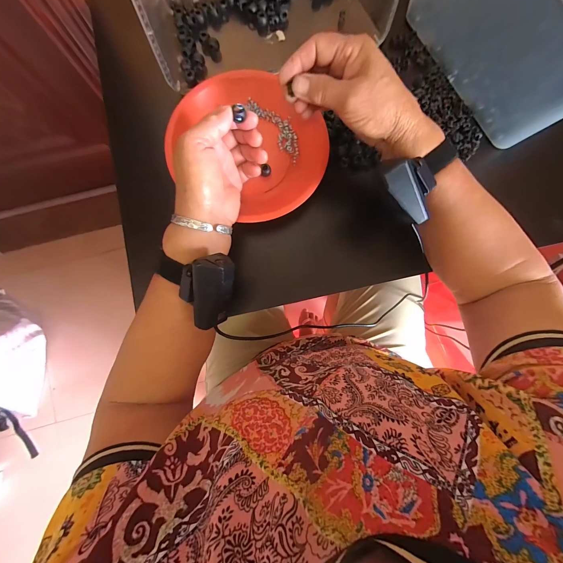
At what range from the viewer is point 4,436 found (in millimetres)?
1013

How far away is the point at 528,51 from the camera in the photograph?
33.1cm

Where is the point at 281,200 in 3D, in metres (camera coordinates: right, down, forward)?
(0.001, -0.102, 0.329)

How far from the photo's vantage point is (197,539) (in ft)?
0.54

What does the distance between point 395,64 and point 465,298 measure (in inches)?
13.07

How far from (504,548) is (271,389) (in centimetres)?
18.4

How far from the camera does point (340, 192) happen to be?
379 millimetres

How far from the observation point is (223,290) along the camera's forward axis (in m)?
0.23

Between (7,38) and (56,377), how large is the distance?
1.09m

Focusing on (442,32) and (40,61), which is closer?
(442,32)

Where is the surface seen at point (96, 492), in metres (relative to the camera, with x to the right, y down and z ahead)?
(-0.131, 0.149, 0.187)

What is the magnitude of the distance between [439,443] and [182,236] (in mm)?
263

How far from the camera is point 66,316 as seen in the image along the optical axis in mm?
1108

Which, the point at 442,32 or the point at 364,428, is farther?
the point at 442,32

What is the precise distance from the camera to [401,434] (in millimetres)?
191

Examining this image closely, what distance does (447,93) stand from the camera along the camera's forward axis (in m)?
0.35

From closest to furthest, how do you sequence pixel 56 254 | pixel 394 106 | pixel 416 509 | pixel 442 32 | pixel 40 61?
pixel 416 509 → pixel 394 106 → pixel 442 32 → pixel 40 61 → pixel 56 254

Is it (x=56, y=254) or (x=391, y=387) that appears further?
(x=56, y=254)

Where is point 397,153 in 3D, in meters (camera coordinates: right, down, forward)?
(0.116, -0.127, 0.259)

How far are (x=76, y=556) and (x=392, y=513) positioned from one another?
191 mm

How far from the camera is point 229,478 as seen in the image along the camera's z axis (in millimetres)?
185

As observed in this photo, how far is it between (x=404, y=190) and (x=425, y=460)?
0.22 m

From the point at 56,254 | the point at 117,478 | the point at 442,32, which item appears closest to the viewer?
the point at 117,478
